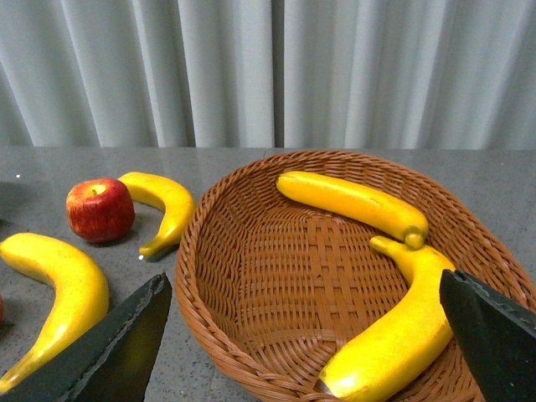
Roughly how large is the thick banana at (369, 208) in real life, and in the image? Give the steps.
Physical size ~ 17.4 cm
Edges: (283, 173), (427, 232)
Size in pixels = sqrt((427 - 283)**2 + (232 - 173)**2) = 156 px
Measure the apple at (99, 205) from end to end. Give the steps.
Physical size ~ 7.0 cm
Edges: (95, 179), (105, 241)
Size in pixels = sqrt((105 - 95)**2 + (241 - 179)**2) = 63 px
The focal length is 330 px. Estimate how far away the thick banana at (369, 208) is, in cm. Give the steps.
Distance from the camera = focal length * physical size / size in pixels = 330 * 17.4 / 156 = 36.8 cm
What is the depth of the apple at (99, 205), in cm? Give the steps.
Distance from the camera = focal length * physical size / size in pixels = 330 * 7.0 / 63 = 36.7 cm
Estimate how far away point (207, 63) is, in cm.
59.1
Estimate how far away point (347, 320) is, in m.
0.273
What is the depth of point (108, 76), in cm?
61.5
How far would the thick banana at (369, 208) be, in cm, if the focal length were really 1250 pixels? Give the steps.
Distance from the camera = focal length * physical size / size in pixels = 1250 * 17.4 / 156 = 139.4 cm
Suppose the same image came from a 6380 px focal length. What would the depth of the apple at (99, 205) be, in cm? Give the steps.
Distance from the camera = focal length * physical size / size in pixels = 6380 * 7.0 / 63 = 708.9 cm
